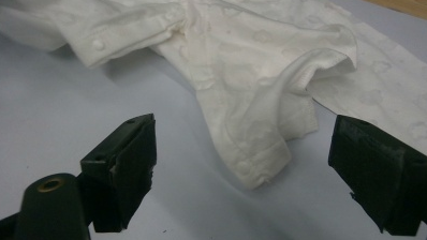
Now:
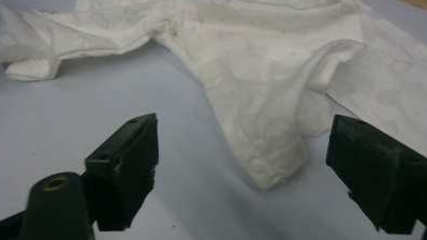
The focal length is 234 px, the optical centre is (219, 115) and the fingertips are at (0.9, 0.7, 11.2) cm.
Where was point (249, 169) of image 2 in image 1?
[234, 171]
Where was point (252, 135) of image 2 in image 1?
[237, 138]
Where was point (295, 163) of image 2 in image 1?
[278, 164]
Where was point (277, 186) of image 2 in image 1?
[262, 187]
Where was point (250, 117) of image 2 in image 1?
[235, 120]
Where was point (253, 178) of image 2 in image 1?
[239, 179]
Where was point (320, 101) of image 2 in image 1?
[305, 104]
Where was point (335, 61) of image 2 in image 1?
[313, 67]
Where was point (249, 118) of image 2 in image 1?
[234, 121]
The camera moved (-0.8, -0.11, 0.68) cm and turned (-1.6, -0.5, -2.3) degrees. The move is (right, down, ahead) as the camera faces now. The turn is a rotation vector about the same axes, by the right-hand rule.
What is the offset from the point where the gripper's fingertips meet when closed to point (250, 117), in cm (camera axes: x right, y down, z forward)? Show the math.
Same point in image 1: (235, 120)
Lens distortion: small
Without the rotation = (235, 120) rotated by (1.6, 0.5, 2.3) degrees = (237, 114)
Parallax in x = 237 − 250 = -13 px
Pixels from centre = 237 − 219 = 18 px
Depth = (focal length × move right − pixels from centre × move ahead) ÷ parallax = (234 × (-0.8) − 18 × 0.68) ÷ (-13) = (-187.2 − 12.24) ÷ (-13) = -199.44 ÷ (-13) = 15.3 cm
Right of the camera = (x − centre x) × depth ÷ focal length = (250 − 219) × 15.3 ÷ 234 = 2.0 cm
Down from the camera = (y − centre y) × depth ÷ focal length = (117 − 115) × 15.3 ÷ 234 = 0.1 cm
Offset = (right, down, depth) − fingertips = (2.0, 0.1, 15.3) − (0.9, 0.7, 11.2) = (1.1, -0.6, 4.1) cm
Would the fingertips close on that exact spot? no
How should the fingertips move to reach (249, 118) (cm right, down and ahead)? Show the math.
Same point in image 1: (234, 121)
Lens distortion: small
Without the rotation = (234, 121) rotated by (1.6, 0.5, 2.3) degrees = (236, 115)
Parallax in x = 236 − 249 = -13 px
Pixels from centre = 236 − 219 = 17 px
Depth = (focal length × move right − pixels from centre × move ahead) ÷ parallax = (234 × (-0.8) − 17 × 0.68) ÷ (-13) = (-187.2 − 11.56) ÷ (-13) = -198.76 ÷ (-13) = 15.3 cm
Right of the camera = (x − centre x) × depth ÷ focal length = (249 − 219) × 15.3 ÷ 234 = 2.0 cm
Down from the camera = (y − centre y) × depth ÷ focal length = (118 − 115) × 15.3 ÷ 234 = 0.2 cm
Offset = (right, down, depth) − fingertips = (2.0, 0.2, 15.3) − (0.9, 0.7, 11.2) = (1.1, -0.5, 4.1) cm
Would the fingertips close on that exact spot? no
